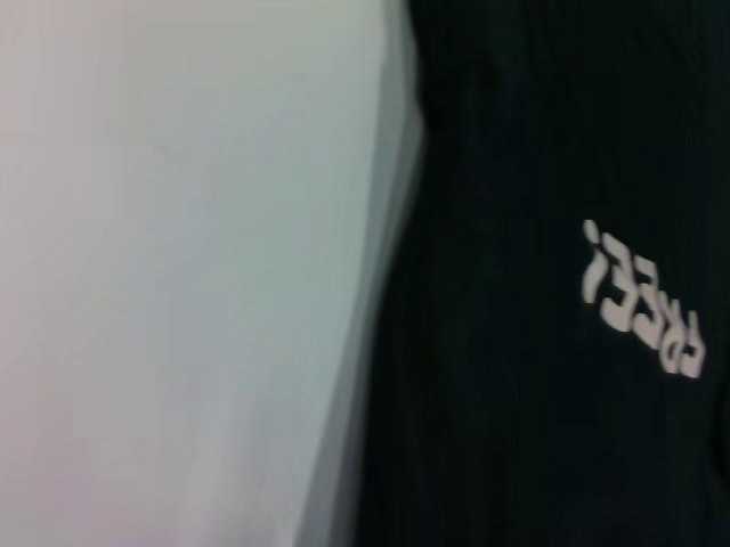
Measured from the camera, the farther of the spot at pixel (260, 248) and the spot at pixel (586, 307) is the spot at pixel (586, 307).
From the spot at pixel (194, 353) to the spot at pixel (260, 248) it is 3.8 cm.
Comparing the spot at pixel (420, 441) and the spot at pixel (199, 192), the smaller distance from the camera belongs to the spot at pixel (199, 192).
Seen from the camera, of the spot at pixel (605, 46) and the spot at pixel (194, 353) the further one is the spot at pixel (605, 46).
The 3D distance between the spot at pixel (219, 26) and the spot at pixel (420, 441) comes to 14.2 cm.
